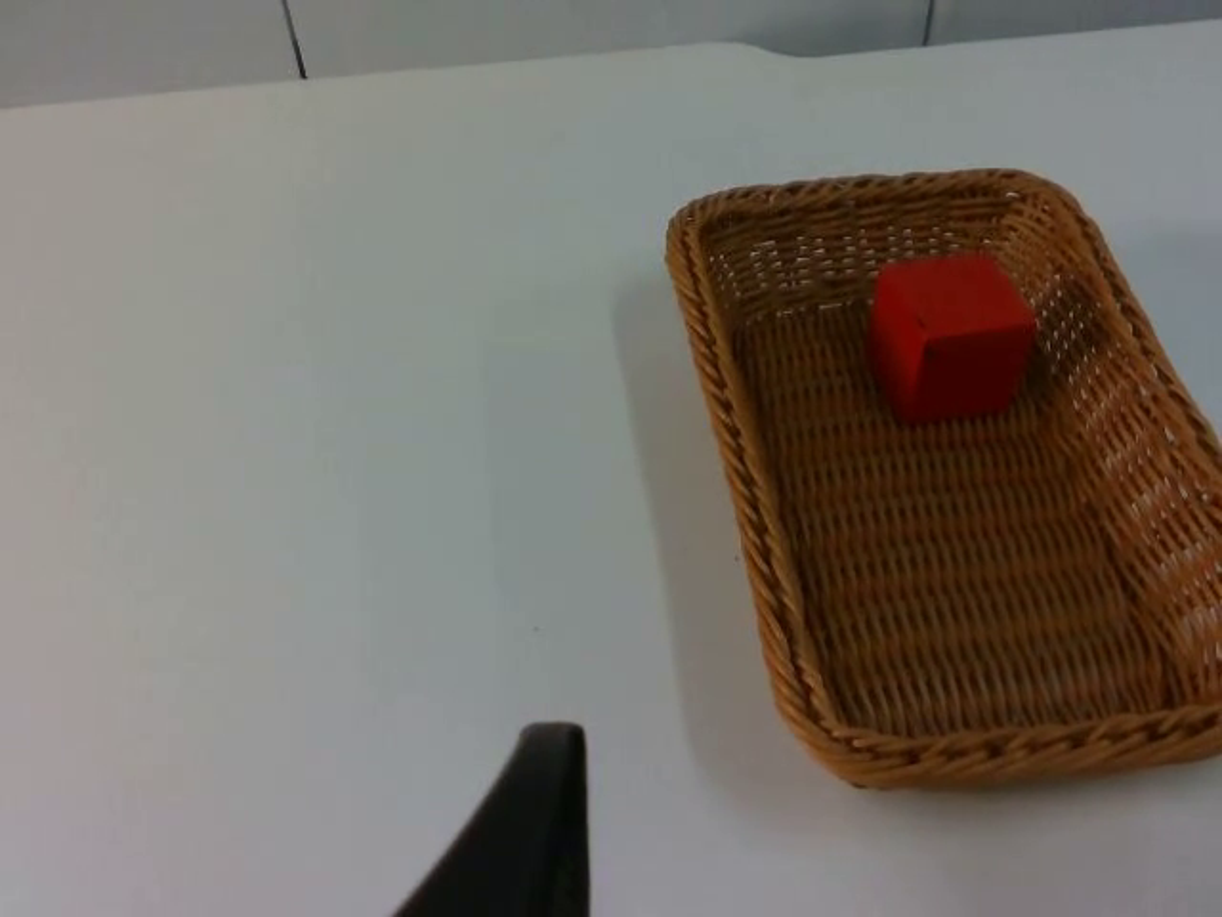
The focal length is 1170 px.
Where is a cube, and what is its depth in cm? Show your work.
Position in the image: (948, 335)
Edges: (872, 346), (1035, 326)
Apparent span = √((1035 - 872)² + (346 - 326)²) = 164 px
Actual span ≈ 6.9 cm
Distance = focal length · actual span / apparent span = 1170 · 6.9 / 164 = 49.2 cm
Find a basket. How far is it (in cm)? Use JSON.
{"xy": [734, 438], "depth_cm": 44.6}
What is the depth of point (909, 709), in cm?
42.6
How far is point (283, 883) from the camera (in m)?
0.402
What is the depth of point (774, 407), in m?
0.522
